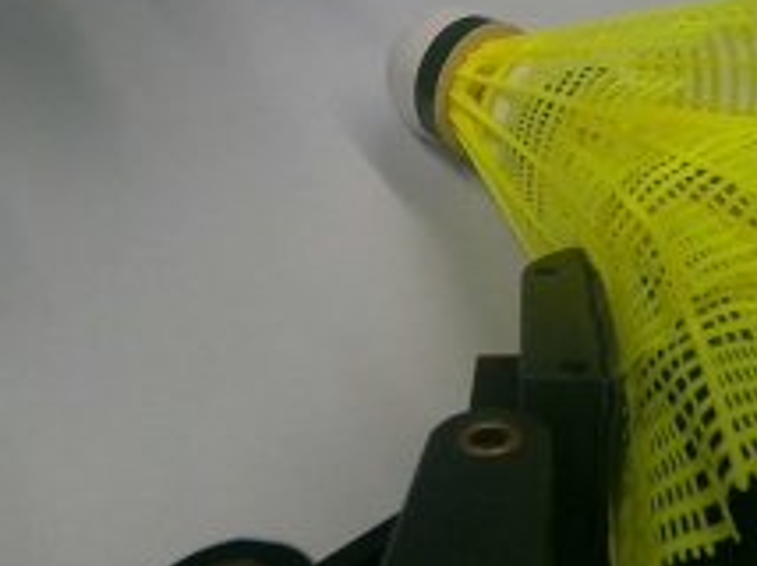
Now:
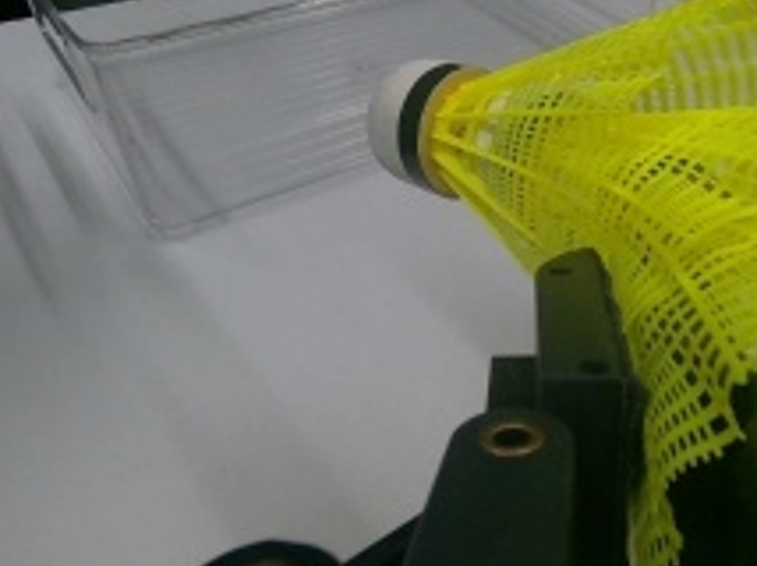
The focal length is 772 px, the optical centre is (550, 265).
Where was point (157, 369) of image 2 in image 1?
[297, 67]
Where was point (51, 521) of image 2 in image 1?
[178, 249]
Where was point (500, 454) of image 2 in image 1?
on the gripper
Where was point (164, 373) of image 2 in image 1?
[307, 72]
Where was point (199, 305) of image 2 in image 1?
out of view
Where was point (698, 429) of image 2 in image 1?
on the gripper
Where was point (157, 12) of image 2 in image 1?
out of view
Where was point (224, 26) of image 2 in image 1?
out of view
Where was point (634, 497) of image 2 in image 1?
on the gripper
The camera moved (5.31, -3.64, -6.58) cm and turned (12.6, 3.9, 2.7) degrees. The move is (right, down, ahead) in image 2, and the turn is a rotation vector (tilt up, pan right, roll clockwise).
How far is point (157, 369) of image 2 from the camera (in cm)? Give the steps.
In image 1: (297, 67)
Lens distortion: small
Without the rotation = (297, 67) rotated by (-12.6, -3.9, -2.7) degrees = (241, 251)
Parallax in y = 251 - 369 = -118 px
Pixels from centre = 251 - 265 = -14 px
Depth = (focal length · move down - pixels from centre · move ahead) / parallax = (772 · (-3.64) - (-14) · (-6.58)) / (-118) = (-2810.08 - 92.12) / (-118) = -2902.2 / (-118) = 24.6 cm
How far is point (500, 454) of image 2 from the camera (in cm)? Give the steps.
In image 1: it moves with the camera, so can't triangulate
Depth by eye ≈ 6.9 cm
